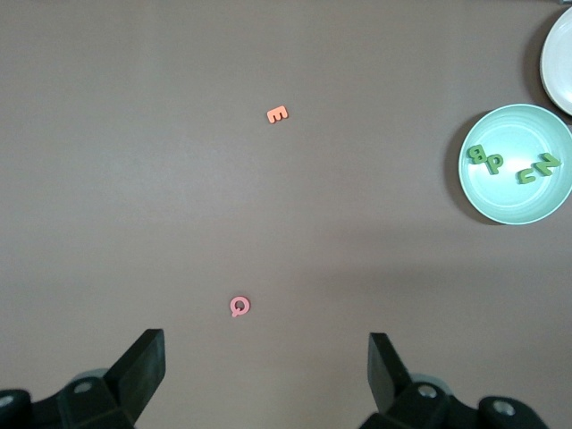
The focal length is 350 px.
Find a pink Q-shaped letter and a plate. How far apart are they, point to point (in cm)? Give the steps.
Pink Q-shaped letter: pixel (237, 312), depth ≈ 59.6 cm
Plate: pixel (515, 158), depth ≈ 58.5 cm
Difference across the image ≈ 54.3 cm
Depth difference = 59.6 − 58.5 = 1.1 cm
Distance = √(difference across the image² + depth difference²) = √(54.3² + 1.1²) = 54.3 cm
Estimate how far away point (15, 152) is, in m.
0.587
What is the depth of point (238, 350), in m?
0.609
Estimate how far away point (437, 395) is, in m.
0.102
